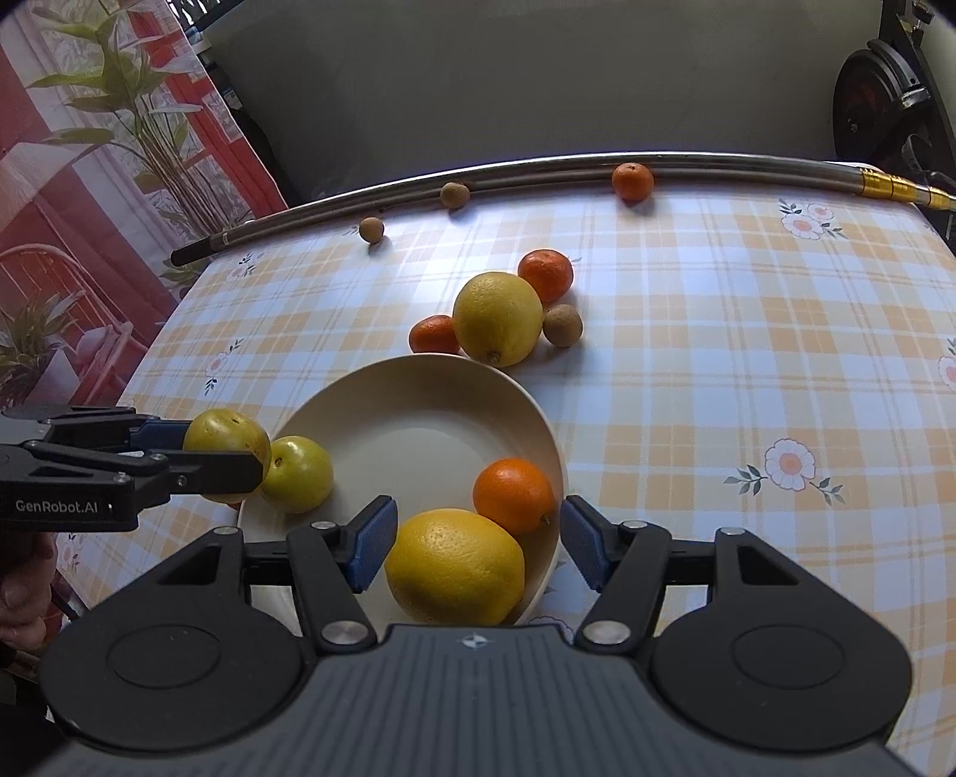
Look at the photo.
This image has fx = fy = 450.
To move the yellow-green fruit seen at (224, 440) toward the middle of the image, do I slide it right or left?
right
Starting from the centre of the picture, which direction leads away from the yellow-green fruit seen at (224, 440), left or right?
right
